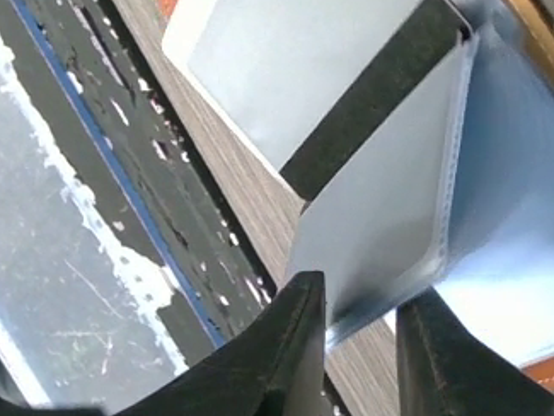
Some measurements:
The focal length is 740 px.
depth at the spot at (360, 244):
6.2in
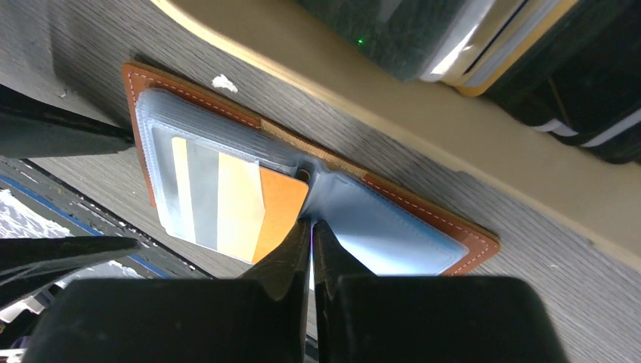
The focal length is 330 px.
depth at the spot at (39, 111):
5.2in
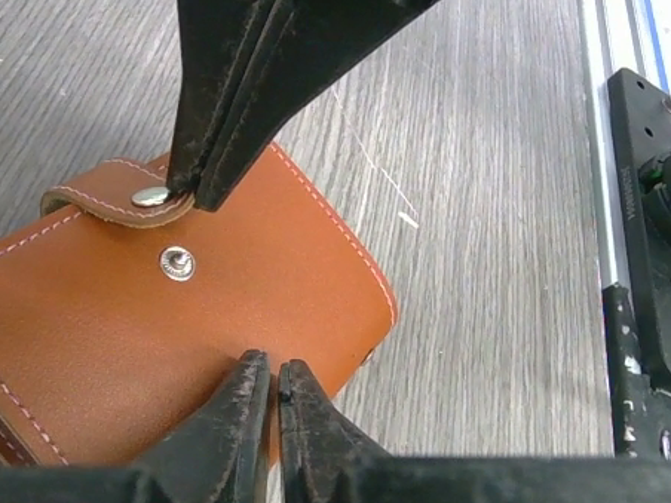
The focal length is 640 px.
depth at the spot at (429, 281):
8.9in
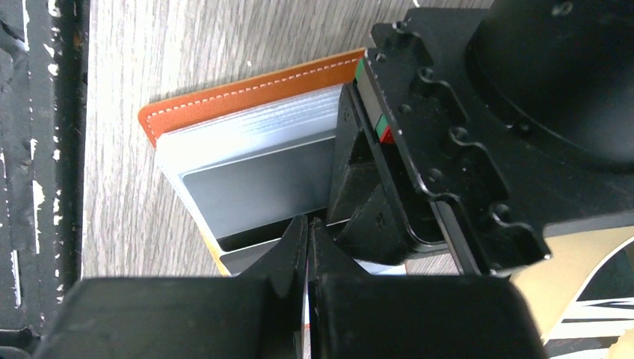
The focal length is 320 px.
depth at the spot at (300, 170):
5.6in
